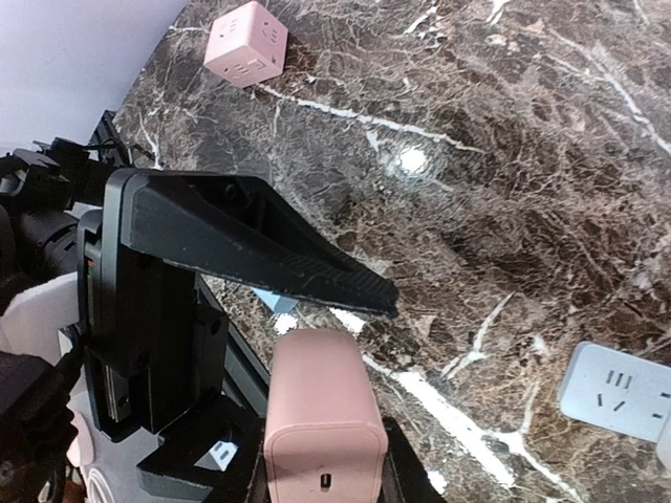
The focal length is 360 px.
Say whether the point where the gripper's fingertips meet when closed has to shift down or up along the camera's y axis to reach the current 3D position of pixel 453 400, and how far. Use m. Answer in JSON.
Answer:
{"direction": "down", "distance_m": 0.048}

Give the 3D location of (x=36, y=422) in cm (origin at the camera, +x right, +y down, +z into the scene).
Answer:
(-7.6, 4.5, 6.6)

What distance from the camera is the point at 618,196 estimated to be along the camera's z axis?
6.93 inches

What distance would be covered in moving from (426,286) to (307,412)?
181mm

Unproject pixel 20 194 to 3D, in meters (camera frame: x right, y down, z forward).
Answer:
(-0.178, -0.034, 0.155)

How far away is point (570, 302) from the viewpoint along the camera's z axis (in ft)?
0.616

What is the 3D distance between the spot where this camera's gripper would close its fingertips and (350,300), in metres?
0.040

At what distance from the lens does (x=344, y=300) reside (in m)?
0.094

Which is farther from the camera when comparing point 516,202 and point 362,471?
point 516,202

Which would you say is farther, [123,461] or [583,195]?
[123,461]

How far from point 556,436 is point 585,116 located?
0.214 meters

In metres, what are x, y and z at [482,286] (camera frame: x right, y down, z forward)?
(0.102, 0.022, 0.218)

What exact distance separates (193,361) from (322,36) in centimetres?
30.9

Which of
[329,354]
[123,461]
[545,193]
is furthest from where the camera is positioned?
[123,461]

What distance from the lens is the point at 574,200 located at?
0.629 feet

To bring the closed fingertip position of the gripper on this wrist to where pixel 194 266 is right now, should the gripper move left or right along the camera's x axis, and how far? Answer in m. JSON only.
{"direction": "left", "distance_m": 0.035}

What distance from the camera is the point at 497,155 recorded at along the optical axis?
8.68 inches

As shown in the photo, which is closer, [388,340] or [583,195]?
[583,195]

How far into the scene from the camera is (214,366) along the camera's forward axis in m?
0.166

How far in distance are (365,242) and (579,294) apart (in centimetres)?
15.5

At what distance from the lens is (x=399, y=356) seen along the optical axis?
0.241 metres

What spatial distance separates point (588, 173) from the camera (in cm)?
18.7

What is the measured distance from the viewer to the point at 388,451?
74 mm

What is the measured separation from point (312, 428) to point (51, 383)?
71mm

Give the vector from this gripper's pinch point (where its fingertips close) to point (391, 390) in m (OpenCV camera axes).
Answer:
(0.046, 0.046, 0.147)

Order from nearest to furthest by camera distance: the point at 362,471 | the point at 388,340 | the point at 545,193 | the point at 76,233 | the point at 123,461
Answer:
1. the point at 362,471
2. the point at 76,233
3. the point at 545,193
4. the point at 388,340
5. the point at 123,461

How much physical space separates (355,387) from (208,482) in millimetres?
92
